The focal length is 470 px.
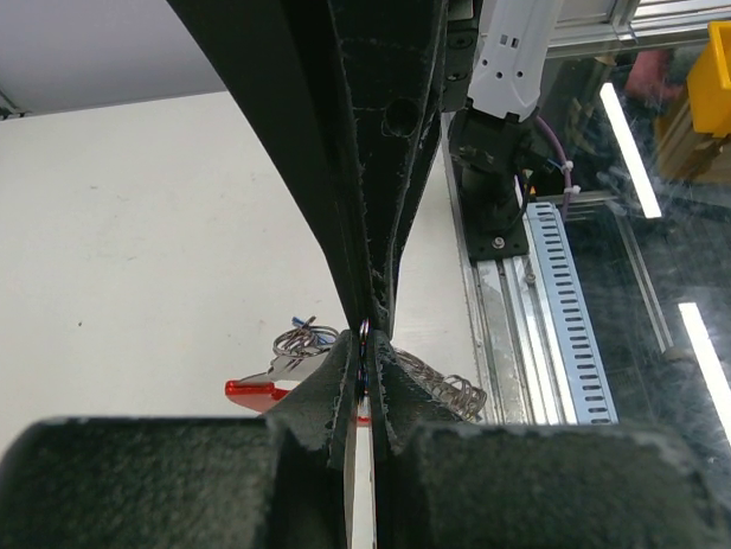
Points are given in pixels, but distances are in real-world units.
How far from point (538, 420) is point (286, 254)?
0.34 metres

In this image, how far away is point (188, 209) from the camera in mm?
626

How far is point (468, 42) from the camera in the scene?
125mm

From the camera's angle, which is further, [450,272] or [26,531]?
[450,272]

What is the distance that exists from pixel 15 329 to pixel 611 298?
0.71 metres

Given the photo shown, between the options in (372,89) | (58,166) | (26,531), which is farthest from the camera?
(58,166)

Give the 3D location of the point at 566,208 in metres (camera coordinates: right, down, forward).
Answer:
(0.246, -0.081, 0.565)

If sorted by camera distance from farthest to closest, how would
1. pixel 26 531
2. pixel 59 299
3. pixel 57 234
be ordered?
1. pixel 57 234
2. pixel 59 299
3. pixel 26 531

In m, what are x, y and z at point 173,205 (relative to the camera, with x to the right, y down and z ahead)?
(-0.261, -0.093, 0.631)

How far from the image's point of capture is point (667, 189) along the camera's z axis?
563 millimetres

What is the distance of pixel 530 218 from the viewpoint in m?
0.56

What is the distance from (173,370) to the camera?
520mm

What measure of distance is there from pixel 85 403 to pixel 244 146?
38.9 centimetres

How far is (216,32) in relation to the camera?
8.8 cm

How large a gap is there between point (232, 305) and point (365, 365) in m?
0.47

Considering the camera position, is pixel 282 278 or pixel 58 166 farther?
pixel 58 166

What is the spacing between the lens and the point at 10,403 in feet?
1.72

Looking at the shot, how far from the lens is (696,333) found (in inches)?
18.76

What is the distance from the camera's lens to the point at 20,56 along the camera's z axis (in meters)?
0.73

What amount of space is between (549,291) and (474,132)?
0.639 feet

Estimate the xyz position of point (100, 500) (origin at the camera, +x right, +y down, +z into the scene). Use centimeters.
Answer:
(-1.8, 1.5, 3.0)

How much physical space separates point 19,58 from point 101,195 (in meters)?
0.29

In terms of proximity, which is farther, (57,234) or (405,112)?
(57,234)
